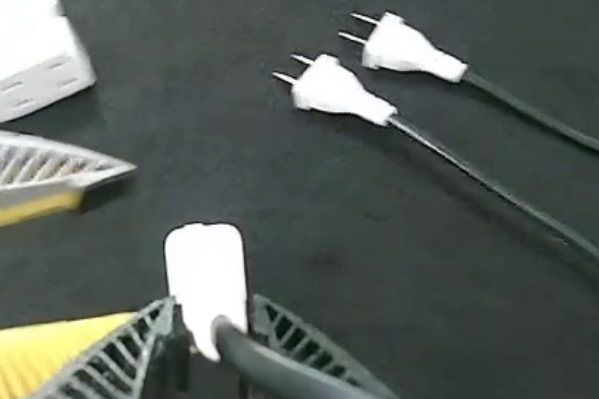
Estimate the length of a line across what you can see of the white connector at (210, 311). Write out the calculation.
Actual size ≈ 2.6 cm
Endpoints: (201, 224), (215, 360)
Apparent size = √((215 - 201)² + (360 - 224)²) = 137 px
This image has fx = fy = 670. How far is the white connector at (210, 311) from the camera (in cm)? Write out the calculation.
Depth = focal length · actual size / apparent size = 670 · 2.6 / 137 = 12.7 cm
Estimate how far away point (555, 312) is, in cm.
23.0
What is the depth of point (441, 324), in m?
0.23
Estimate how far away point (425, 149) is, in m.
0.26
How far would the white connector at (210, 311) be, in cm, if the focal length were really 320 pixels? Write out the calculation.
Depth = focal length · actual size / apparent size = 320 · 2.6 / 137 = 6.1 cm
